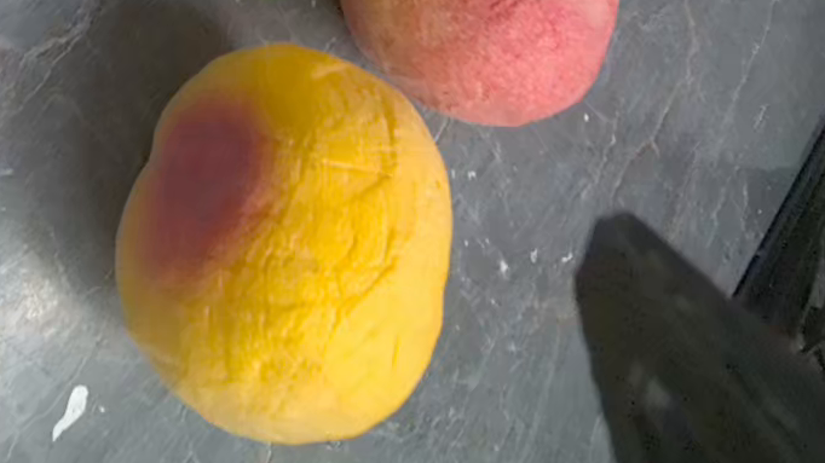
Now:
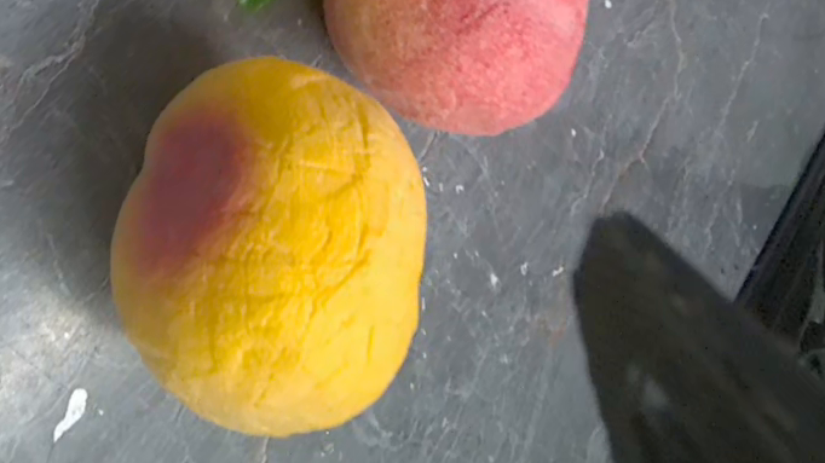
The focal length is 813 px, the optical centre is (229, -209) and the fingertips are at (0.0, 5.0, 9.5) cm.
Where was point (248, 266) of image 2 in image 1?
[268, 272]
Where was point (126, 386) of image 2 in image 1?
[129, 382]
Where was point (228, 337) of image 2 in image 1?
[244, 347]
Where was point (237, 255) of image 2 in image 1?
[256, 260]
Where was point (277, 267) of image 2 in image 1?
[299, 274]
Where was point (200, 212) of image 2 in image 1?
[215, 211]
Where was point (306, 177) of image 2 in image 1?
[330, 176]
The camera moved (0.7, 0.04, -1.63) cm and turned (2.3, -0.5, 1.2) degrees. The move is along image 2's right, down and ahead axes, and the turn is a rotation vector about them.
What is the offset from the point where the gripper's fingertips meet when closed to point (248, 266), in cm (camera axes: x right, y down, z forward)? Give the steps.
Match in image 1: (268, 272)
Lens distortion: small
Corrected for the turn = (268, 272) rotated by (-2.3, 0.5, -1.2) degrees = (287, 316)
Shift in y = 316 - 266 = 50 px
Pixels from centre = 316 - (-209) = 525 px
Depth = (focal length * move down - pixels from centre * move ahead) / shift = (813 * 0.04 - 525 * (-1.63)) / 50 = (32.52 - (-855.75)) / 50 = 888.27 / 50 = 17.8 cm
Right of the camera ≈ 0.4 cm
Down from the camera ≈ 9.8 cm
Offset = (right, down, depth) - fingertips = (0.4, 9.8, 17.8) - (0.0, 5.0, 9.5) = (0.4, 4.8, 8.3) cm
Between the fingers? no
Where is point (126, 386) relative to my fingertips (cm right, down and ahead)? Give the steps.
Match in image 1: (129, 382)
Lens distortion: small
Corrected for the turn = (129, 382) rotated by (-2.3, 0.5, -1.2) degrees = (146, 435)
Shift in y = 435 - 386 = 49 px
Pixels from centre = 435 - (-209) = 644 px
Depth = (focal length * move down - pixels from centre * move ahead) / shift = (813 * 0.04 - 644 * (-1.63)) / 49 = (32.52 - (-1049.72)) / 49 = 1082.24 / 49 = 22.1 cm
Right of the camera ≈ -2.8 cm
Down from the camera ≈ 15.2 cm
Offset = (right, down, depth) - fingertips = (-2.8, 15.2, 22.1) - (0.0, 5.0, 9.5) = (-2.8, 10.2, 12.6) cm
Between the fingers? no
